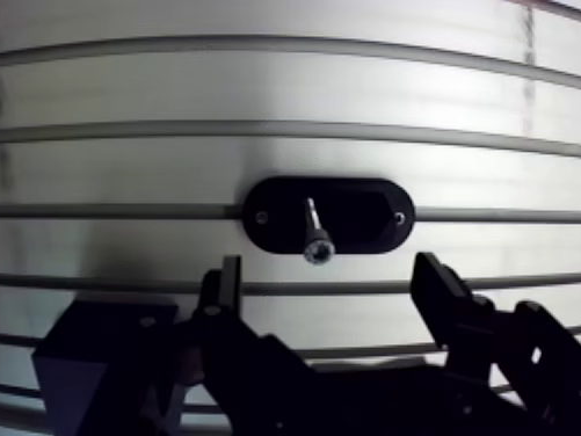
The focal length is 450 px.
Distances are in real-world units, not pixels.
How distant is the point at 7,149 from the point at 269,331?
210 mm

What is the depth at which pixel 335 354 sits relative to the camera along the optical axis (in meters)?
0.30

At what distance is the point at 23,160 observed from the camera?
24.2cm

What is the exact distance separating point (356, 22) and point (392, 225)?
122 mm

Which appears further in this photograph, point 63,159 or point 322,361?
point 322,361

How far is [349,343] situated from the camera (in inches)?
11.67

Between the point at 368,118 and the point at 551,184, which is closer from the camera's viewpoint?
the point at 368,118

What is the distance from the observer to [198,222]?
26.5cm

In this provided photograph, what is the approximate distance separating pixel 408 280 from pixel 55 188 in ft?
0.77

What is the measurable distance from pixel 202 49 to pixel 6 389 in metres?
0.30

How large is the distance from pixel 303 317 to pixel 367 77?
6.17 inches

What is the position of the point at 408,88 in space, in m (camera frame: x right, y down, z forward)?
(0.072, -0.077, 0.254)

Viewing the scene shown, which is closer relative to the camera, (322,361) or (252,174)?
(252,174)

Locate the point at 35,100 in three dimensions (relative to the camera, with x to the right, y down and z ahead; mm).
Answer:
(-155, -73, 233)

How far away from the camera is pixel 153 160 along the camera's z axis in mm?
252

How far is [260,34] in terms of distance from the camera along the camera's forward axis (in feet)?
0.78

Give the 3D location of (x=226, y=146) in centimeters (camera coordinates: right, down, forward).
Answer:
(-3.7, -4.1, 25.4)

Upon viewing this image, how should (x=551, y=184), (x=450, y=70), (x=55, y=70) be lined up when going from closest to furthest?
(x=55, y=70) → (x=450, y=70) → (x=551, y=184)

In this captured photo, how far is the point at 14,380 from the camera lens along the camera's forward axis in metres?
0.28

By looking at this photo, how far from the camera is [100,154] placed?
0.25 meters

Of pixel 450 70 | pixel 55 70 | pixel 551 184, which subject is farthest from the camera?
pixel 551 184

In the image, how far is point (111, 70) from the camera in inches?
9.24

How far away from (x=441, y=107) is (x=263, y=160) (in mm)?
115
